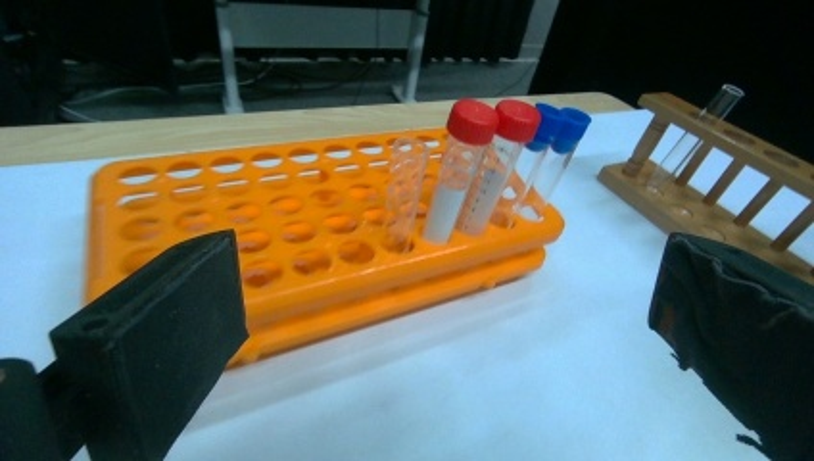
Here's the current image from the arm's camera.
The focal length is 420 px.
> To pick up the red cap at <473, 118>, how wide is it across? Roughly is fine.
Probably around 2 cm.
